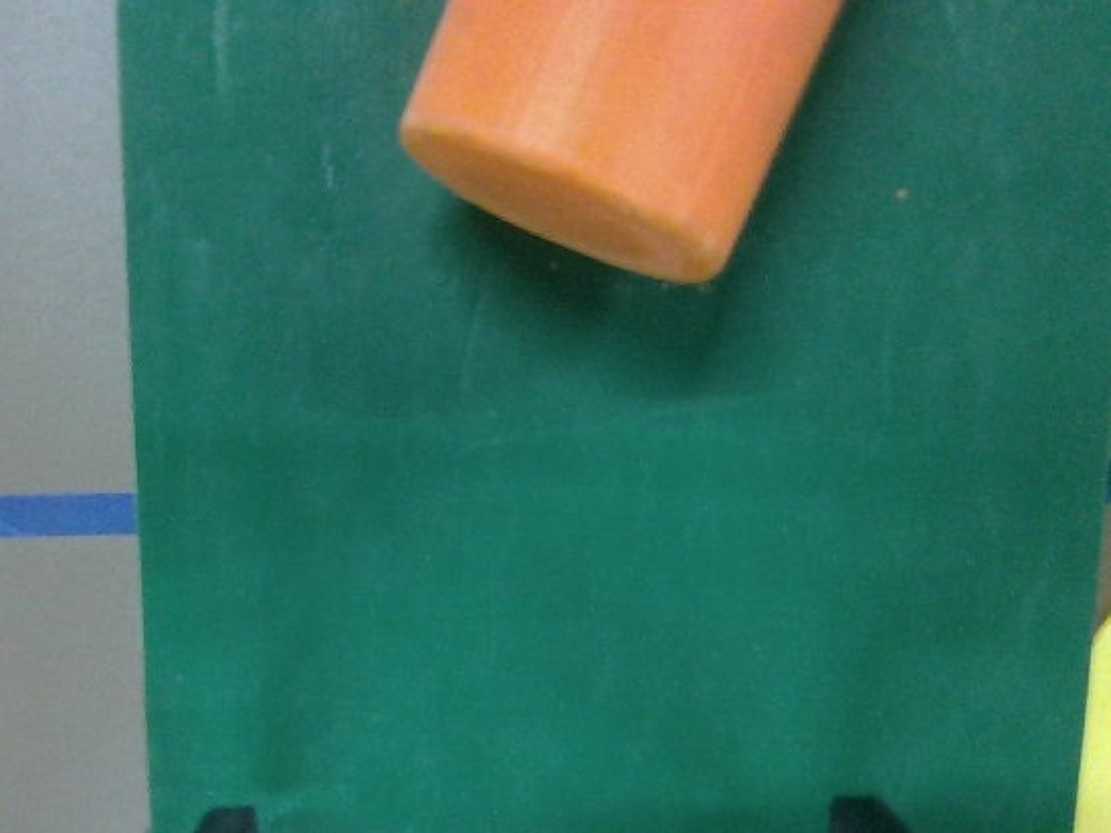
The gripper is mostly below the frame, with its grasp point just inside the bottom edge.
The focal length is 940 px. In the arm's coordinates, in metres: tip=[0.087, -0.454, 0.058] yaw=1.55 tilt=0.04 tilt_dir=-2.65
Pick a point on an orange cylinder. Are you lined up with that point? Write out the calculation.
Orange cylinder: at (625, 114)
Going straight down, the gripper lands at: (537, 823)
Error right in the image ≈ 0.011 m
Error up in the image ≈ 0.106 m
Image right, in the arm's axes = (cos(yaw), sin(yaw)) = (cos(1.55), sin(1.55)) = (0.021, 1.000)
Image up, in the arm's axes = (-sin(yaw), cos(yaw)) = (-1.000, 0.021)
Move = error right * image right + error up * image up = 0.011 * (0.021, 1.000) + 0.106 * (-1.000, 0.021) = (-0.106, 0.013) m
Target = tip + move = (0.087, -0.454) + (-0.106, 0.013) = (-0.019, -0.441) m
Length of the move = sqrt((-0.106)^2 + 0.013^2) = 0.107 m
Lined up (within 0.02 m)? 0.107 >= 0.02, so no
